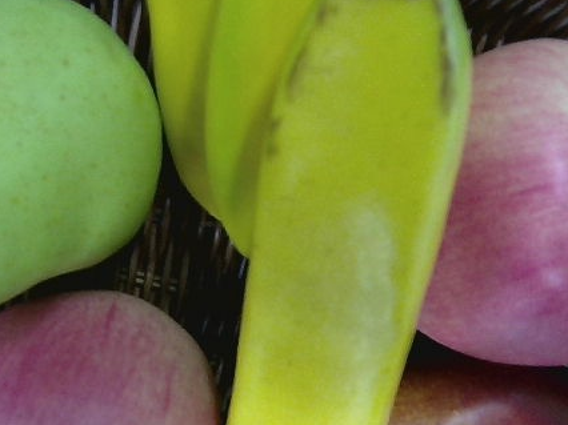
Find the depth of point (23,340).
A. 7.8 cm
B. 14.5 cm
B
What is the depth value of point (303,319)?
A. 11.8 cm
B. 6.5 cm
A
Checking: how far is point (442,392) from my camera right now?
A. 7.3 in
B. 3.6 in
A
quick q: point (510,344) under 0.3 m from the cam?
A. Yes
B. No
A
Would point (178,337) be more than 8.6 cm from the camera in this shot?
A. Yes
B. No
A
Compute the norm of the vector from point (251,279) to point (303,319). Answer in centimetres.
1.3 cm
